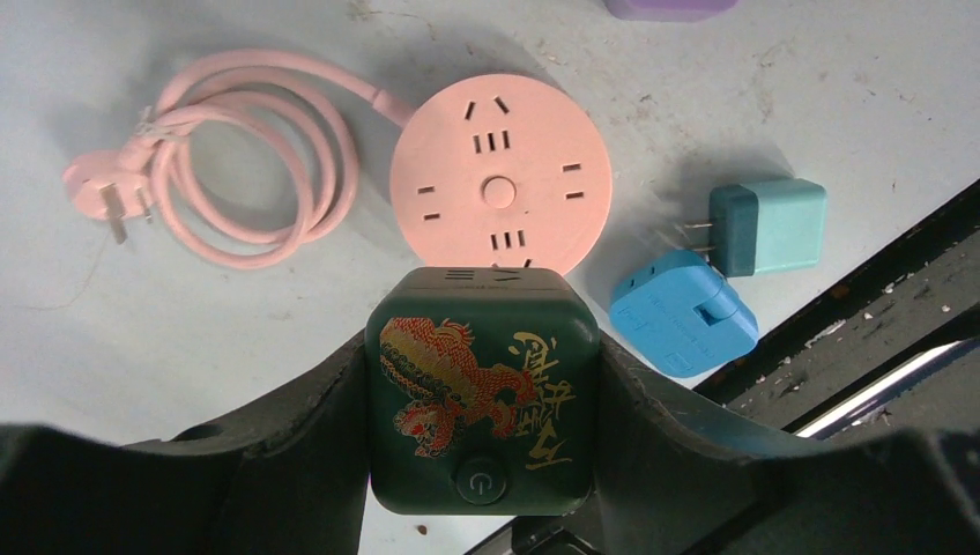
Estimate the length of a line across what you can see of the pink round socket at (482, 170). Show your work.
True size ≈ 9.7 cm
Endpoints: (392, 165), (610, 178)
Apparent size = √((610 − 392)² + (178 − 165)²) = 218 px
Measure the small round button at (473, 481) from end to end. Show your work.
True size ≈ 1.2 cm
Endpoints: (455, 481), (505, 481)
Apparent size = 505 − 455 = 50 px
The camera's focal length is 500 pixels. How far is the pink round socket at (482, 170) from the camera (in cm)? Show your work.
Depth = focal length × true size / apparent size = 500 × 9.7 / 218 = 22.2 cm
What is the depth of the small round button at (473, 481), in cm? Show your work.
Depth = focal length × true size / apparent size = 500 × 1.2 / 50 = 12.0 cm
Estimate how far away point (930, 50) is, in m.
0.218
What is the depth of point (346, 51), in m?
0.231
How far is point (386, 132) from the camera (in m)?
0.244
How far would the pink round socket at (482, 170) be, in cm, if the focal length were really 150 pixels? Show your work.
Depth = focal length × true size / apparent size = 150 × 9.7 / 218 = 6.7 cm
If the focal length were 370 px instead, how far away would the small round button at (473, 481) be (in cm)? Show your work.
Depth = focal length × true size / apparent size = 370 × 1.2 / 50 = 8.9 cm
